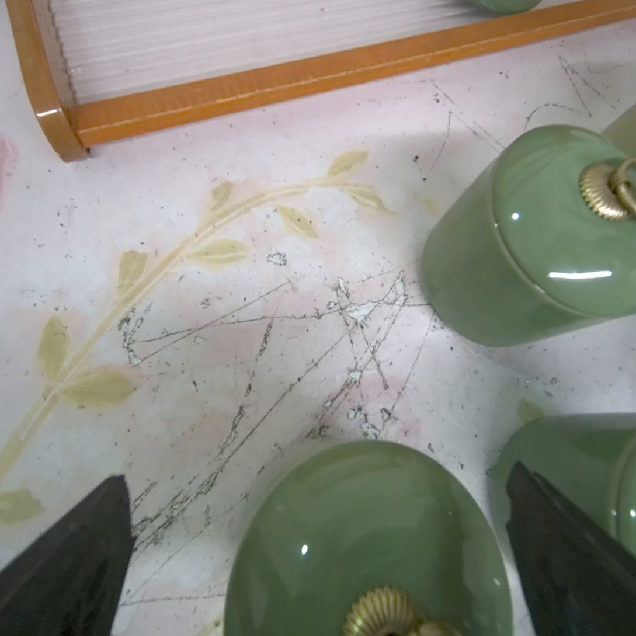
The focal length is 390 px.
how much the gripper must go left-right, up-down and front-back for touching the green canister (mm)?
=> right by 11 mm, down by 10 mm, back by 4 mm
